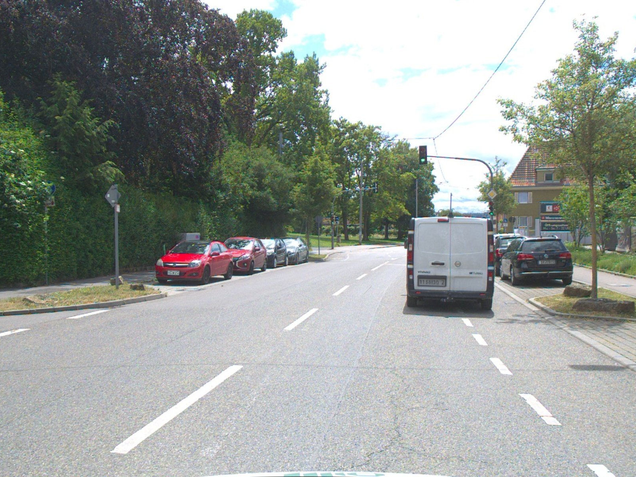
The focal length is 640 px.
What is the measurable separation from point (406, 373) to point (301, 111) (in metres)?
44.7

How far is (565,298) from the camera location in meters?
15.2

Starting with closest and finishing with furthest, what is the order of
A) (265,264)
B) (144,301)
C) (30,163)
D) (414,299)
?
(414,299) → (144,301) → (30,163) → (265,264)

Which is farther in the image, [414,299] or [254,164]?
[254,164]

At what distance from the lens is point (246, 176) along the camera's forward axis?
40.5 metres

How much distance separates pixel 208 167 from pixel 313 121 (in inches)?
785

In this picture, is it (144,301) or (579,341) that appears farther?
(144,301)

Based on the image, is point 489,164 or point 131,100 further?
point 489,164

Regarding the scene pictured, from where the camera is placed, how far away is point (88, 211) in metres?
22.0

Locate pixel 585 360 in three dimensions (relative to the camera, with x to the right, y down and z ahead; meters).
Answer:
(3.46, 1.50, 8.40)

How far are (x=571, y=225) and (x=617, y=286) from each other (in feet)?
69.8

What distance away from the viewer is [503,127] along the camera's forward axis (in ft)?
46.8

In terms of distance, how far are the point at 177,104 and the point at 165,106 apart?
68cm

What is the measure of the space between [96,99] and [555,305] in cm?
1678

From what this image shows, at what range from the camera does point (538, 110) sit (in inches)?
595

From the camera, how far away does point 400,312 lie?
1325 centimetres

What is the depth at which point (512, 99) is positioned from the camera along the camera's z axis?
1401 centimetres

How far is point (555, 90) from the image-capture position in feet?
45.9

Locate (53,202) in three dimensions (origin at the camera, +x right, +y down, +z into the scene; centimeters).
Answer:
(-819, -104, 1962)

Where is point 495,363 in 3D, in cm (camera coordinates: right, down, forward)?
(222, 149, 807)

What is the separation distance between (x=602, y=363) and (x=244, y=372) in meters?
4.53

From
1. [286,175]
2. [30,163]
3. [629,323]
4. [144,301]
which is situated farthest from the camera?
[286,175]

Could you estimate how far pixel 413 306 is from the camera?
46.3 feet
